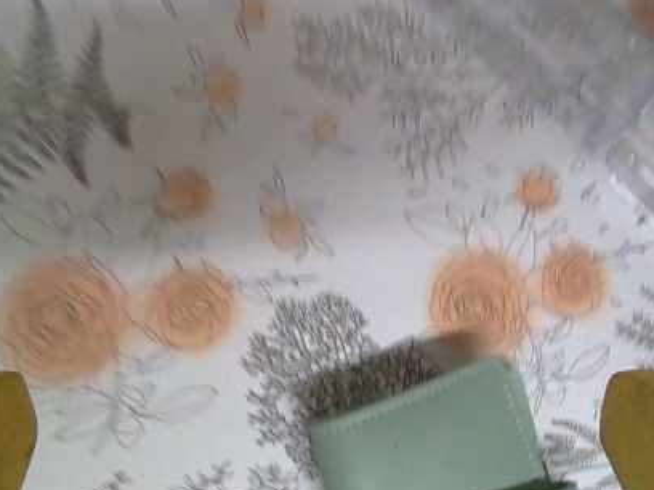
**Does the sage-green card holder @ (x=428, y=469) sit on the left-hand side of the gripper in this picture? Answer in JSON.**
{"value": false}

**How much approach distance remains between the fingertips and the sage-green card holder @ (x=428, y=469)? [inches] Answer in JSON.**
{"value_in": 2.8}

